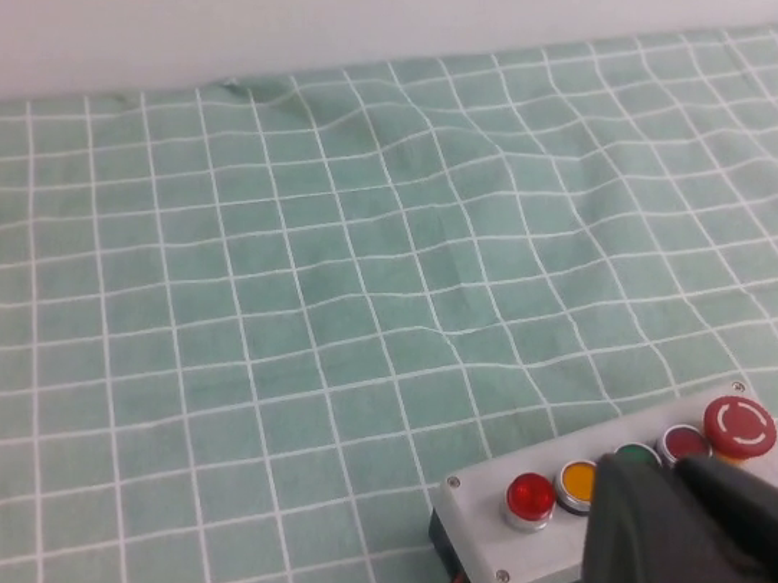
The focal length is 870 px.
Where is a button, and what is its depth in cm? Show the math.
Location: (741, 430)
Endpoints: (705, 427), (775, 427)
Size in pixels = 775 − 705 = 70 px
True size ≈ 3.9 cm
Distance = focal length × true size ÷ size in pixels = 870 × 3.9 ÷ 70 = 48.5 cm
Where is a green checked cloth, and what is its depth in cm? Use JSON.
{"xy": [197, 332], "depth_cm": 62.0}
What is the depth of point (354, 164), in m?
0.72
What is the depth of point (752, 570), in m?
0.09
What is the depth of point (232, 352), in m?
0.61
